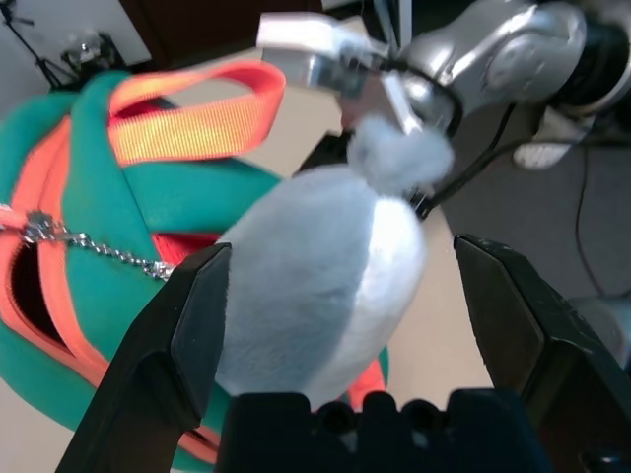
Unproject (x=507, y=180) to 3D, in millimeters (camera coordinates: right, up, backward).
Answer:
(702, 215, -1426)

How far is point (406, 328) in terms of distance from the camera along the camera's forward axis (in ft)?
1.086

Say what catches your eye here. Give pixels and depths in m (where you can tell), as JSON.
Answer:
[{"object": "grey plush whale charm", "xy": [315, 286], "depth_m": 0.101}, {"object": "small chain", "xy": [109, 251]}]

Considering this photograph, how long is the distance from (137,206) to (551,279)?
1334 mm

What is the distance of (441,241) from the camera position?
1.222ft

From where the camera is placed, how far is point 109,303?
0.407ft

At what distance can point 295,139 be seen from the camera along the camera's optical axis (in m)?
0.508

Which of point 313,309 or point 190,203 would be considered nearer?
point 313,309

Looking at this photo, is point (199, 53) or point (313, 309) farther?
point (199, 53)

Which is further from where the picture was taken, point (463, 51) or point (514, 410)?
point (463, 51)

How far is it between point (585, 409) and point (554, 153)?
1.587 m

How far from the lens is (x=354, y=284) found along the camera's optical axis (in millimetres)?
101

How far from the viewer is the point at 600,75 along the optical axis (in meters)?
0.252

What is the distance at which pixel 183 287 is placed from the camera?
9.2cm

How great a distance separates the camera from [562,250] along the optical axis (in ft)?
4.070

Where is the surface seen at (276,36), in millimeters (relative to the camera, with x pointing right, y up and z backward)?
(-19, 94, -180)

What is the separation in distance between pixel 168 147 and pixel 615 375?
14.1cm

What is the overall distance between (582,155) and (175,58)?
214.6 cm
